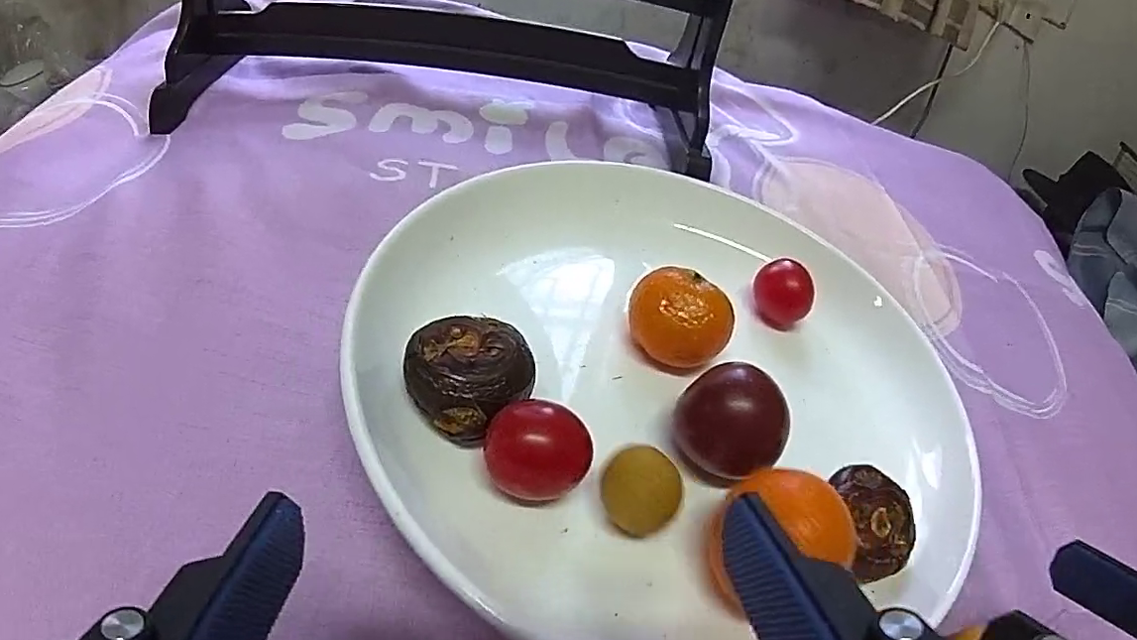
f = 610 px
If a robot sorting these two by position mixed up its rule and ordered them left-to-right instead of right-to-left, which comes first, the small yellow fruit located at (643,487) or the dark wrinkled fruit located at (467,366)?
the dark wrinkled fruit

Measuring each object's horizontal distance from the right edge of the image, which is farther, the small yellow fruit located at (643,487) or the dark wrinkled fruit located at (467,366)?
the dark wrinkled fruit

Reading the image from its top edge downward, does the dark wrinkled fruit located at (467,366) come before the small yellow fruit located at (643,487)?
yes

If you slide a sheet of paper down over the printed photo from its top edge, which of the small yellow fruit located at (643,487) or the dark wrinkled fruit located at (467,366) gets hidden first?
the dark wrinkled fruit

